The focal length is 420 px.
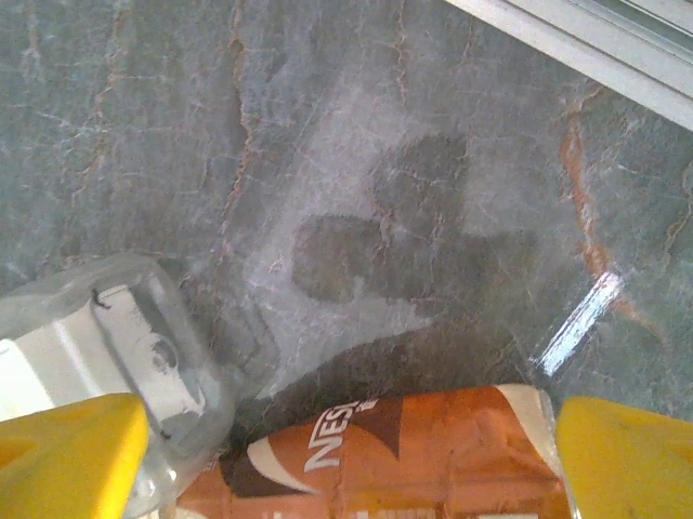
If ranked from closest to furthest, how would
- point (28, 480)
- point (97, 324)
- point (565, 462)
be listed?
point (28, 480) → point (565, 462) → point (97, 324)

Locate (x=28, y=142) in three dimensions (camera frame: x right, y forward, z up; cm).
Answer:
(-13.4, 17.4, 4.7)

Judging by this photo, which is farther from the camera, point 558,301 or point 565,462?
point 558,301

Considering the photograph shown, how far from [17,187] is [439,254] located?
0.588ft

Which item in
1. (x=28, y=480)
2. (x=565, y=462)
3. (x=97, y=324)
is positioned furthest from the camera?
(x=97, y=324)

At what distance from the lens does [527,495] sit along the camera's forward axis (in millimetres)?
103

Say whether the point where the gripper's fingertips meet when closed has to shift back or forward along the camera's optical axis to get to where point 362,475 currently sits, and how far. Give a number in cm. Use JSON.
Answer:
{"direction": "forward", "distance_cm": 2.8}

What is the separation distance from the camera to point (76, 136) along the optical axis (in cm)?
17.0

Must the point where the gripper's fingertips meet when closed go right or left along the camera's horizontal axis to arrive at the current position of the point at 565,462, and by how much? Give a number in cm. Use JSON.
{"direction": "right", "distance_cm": 4.6}

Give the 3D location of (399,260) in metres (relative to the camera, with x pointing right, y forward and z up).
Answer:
(0.018, 0.157, -0.001)

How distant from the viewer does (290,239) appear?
0.534 ft

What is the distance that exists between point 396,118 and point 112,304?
0.116m

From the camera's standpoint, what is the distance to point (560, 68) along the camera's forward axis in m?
0.135

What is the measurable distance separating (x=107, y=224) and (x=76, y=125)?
4.1 cm

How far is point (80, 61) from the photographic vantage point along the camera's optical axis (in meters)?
0.163

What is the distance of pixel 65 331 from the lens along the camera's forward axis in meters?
0.126

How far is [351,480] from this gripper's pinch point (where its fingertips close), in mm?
41

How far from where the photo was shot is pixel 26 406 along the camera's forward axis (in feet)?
0.440

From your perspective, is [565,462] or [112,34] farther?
[112,34]

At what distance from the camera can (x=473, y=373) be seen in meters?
0.161

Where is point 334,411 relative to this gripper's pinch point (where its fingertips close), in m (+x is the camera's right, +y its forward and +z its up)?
(-0.006, 0.057, -0.020)

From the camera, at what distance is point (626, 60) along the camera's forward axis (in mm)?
132

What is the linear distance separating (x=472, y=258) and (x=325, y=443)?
81 mm

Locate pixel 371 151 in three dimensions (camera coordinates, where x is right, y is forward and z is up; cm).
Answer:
(0.7, 15.1, 3.7)

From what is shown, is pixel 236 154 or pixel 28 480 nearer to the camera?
pixel 28 480

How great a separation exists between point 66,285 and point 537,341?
164 mm

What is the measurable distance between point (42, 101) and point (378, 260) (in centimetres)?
15.0
